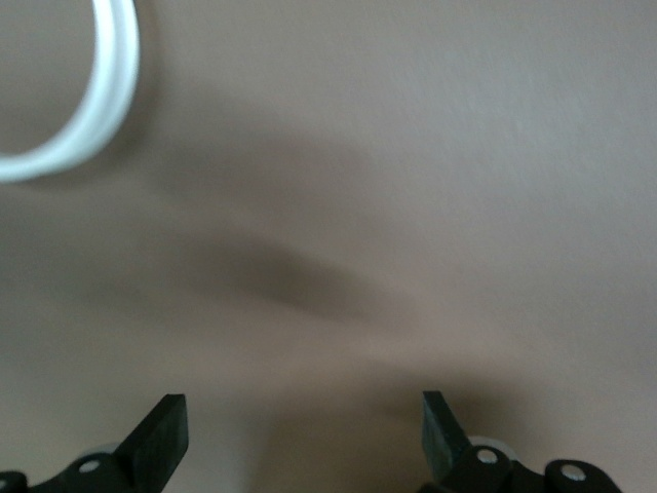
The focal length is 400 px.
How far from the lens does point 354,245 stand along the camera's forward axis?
239mm

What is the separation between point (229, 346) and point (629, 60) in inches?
11.02

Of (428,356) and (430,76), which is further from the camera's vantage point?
(428,356)

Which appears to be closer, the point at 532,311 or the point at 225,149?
the point at 225,149

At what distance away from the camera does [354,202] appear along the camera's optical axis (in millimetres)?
230

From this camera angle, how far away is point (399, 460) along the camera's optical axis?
0.950ft

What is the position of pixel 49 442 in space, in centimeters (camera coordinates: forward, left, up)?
(30.0, 21.4, -14.5)

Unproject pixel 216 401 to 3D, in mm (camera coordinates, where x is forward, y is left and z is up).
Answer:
(280, 82, -106)

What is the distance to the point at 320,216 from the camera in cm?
23.4

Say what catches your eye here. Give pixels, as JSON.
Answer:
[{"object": "white C-shaped ring", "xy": [82, 123]}]

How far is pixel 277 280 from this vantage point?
0.815 ft

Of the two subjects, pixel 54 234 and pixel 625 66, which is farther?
pixel 54 234

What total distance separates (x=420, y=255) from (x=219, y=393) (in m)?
0.169

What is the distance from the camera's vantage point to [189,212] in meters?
0.237

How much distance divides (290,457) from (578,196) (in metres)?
0.261

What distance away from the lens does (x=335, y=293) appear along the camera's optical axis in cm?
24.9

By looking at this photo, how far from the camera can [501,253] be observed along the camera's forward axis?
236 mm

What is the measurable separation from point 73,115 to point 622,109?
29.9cm
